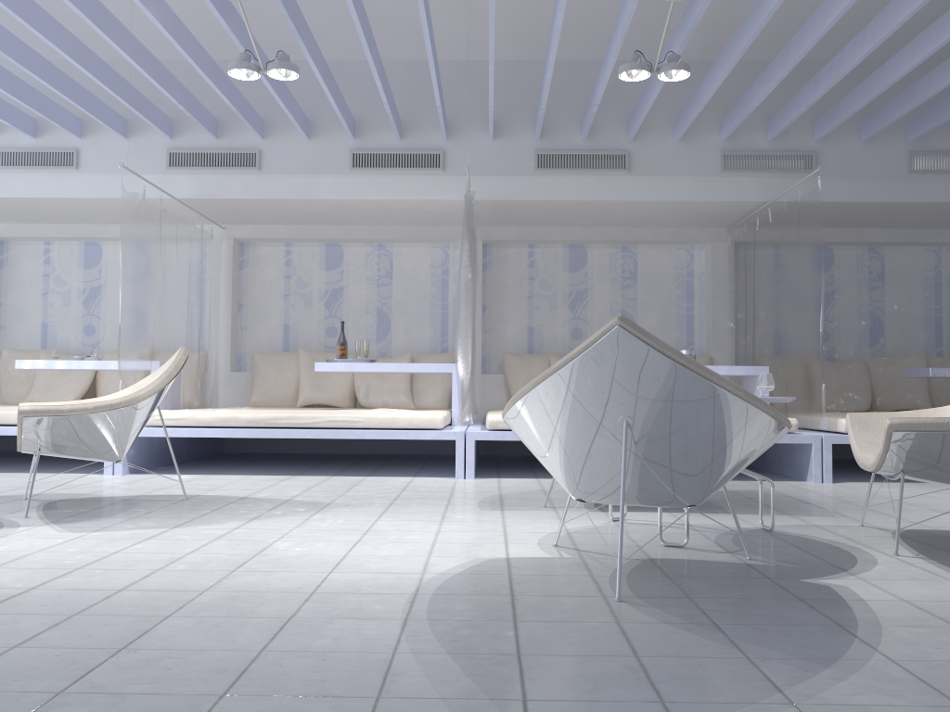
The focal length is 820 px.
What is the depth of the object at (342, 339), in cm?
620.3
